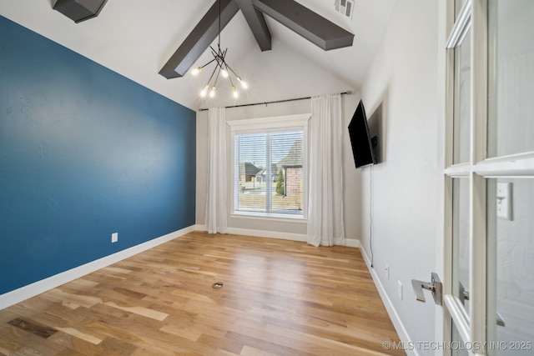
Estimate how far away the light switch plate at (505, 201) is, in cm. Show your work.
Edges: (504, 182), (504, 219)
Physical size ≈ 7.9 cm
Size in pixels = 219 − 182 = 37 px
Focal length ≈ 190 px
Depth = focal length × physical size / size in pixels = 190 × 7.9 / 37 = 40.6 cm
